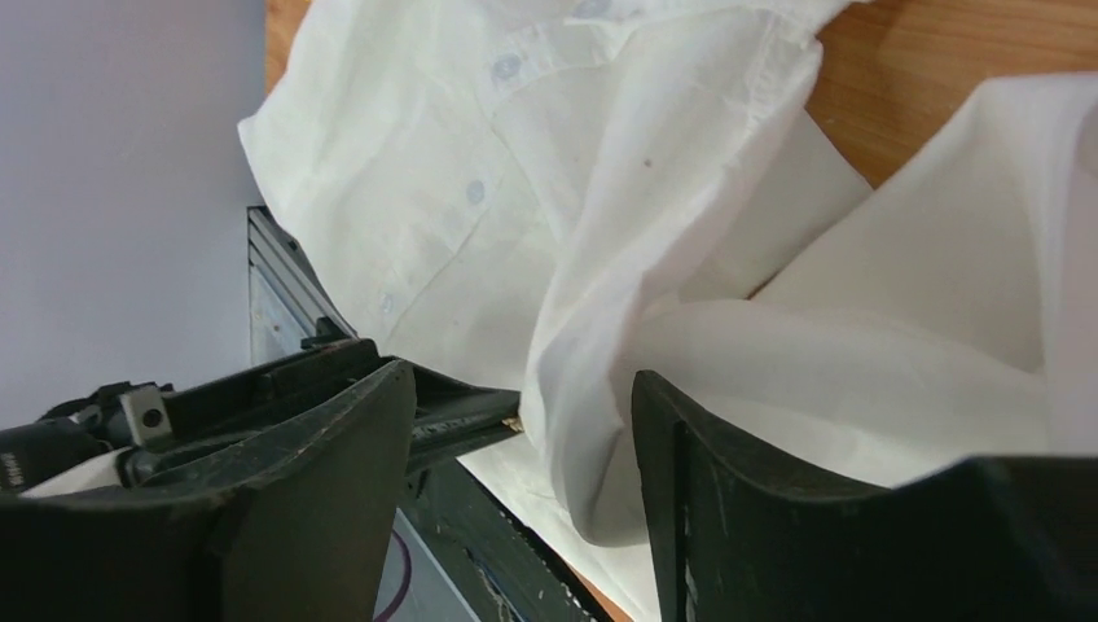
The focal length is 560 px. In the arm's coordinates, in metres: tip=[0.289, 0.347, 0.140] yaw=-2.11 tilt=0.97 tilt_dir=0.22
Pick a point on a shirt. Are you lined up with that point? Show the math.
Shirt: at (583, 258)
Going straight down, the gripper lands at: (551, 364)
Gap right in the picture ≈ -0.006 m (measured parallel to the ground, though from here the point appears right of the landing spot)
Gap up in the picture ≈ 0.027 m
Picture right, in the arm's axes = (cos(yaw), sin(yaw)) = (cos(-2.11), sin(-2.11)) = (-0.513, -0.858)
Picture up, in the arm's axes = (-sin(yaw), cos(yaw)) = (0.858, -0.513)
Move = gap right × picture right + gap up × picture up = -0.006 × (-0.513, -0.858) + 0.027 × (0.858, -0.513) = (0.026, -0.009) m
Goal = tip + move = (0.289, 0.347) + (0.026, -0.009) = (0.315, 0.338) m
Length of the move = √(0.026² + (-0.009)²) = 0.028 m
Lined up (within 0.02 m)? 0.028 ≥ 0.02, so no
